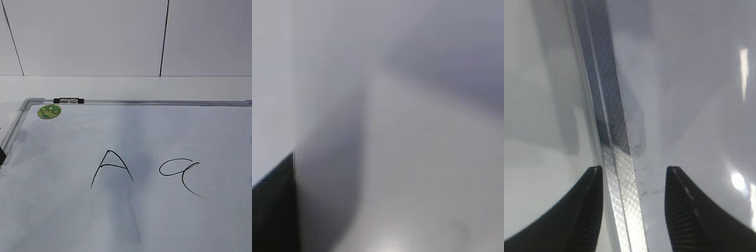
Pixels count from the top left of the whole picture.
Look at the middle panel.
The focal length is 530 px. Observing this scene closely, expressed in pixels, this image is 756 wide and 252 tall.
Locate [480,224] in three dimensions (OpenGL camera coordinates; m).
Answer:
(0.019, -0.018, -0.100)

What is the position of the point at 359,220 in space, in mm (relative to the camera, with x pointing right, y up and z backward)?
(-3, -17, -103)

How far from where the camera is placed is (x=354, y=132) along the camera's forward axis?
9.9 centimetres

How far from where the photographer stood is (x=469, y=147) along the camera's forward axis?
96mm

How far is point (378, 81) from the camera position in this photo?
9.6 centimetres

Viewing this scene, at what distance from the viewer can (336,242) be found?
4.17 inches

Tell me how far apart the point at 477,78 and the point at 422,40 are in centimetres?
1.2

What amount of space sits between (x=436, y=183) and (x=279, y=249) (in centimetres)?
2.9

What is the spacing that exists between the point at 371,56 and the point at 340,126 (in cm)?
1.4

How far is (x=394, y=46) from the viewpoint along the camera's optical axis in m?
0.094

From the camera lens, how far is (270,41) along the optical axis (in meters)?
0.192

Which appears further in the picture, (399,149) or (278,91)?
(278,91)

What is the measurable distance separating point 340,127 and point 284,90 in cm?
10.7

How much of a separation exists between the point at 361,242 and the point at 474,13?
0.157 feet

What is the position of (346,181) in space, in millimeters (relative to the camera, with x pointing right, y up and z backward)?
(-6, -10, -102)

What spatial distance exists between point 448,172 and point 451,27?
27mm

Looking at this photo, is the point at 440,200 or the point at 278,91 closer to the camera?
the point at 440,200

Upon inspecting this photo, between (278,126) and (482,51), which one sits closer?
(482,51)

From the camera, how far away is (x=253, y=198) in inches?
3.86

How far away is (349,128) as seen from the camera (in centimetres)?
9.9

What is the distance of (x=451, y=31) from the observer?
9.2cm
